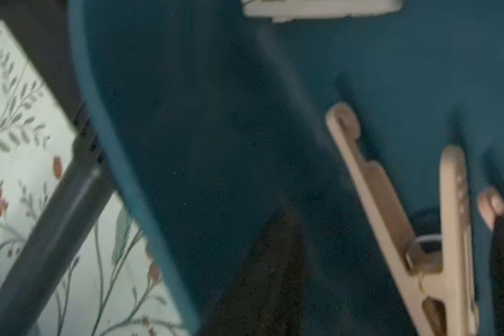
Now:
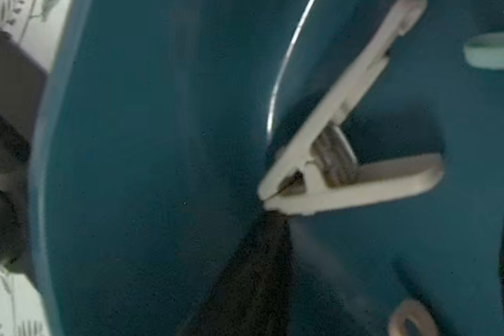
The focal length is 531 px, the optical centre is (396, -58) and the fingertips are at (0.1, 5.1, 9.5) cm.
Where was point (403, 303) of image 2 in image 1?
[339, 104]
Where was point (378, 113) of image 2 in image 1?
out of view
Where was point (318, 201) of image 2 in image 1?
[295, 8]
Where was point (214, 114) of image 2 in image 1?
out of view
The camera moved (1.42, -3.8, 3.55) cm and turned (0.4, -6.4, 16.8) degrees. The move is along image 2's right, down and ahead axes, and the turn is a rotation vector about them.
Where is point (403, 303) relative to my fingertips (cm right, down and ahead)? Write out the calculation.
Match in image 1: (339, 104)
Lens distortion: small
With the camera's turn undone = (339, 104) rotated by (-0.4, 6.4, -16.8) degrees = (447, 109)
Shift in y = 109 - 303 = -194 px
Pixels from centre = 109 - (-58) = 167 px
Depth = (focal length · move down - pixels from centre · move ahead) / shift = (531 · (-3.8) - 167 · 3.55) / (-194) = (-2017.8 - 592.85) / (-194) = -2610.65 / (-194) = 13.5 cm
Right of the camera ≈ 0.2 cm
Down from the camera ≈ 8.6 cm
From the fingertips = (right, down, depth) - fingertips = (0.2, 8.6, 13.5) - (0.1, 5.1, 9.5) = (0.1, 3.5, 4.0) cm
Would the fingertips close on that exact spot? no
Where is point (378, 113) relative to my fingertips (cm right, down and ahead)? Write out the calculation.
Match in image 1: out of view, so can't triangulate
Depth ≈ 14.6 cm
Right of the camera ≈ -0.5 cm
Down from the camera ≈ 4.4 cm
From the fingertips = (right, down, depth) - fingertips = (-0.5, 4.4, 14.6) - (0.1, 5.1, 9.5) = (-0.6, -0.7, 5.1) cm
Would the fingertips close on that exact spot? no
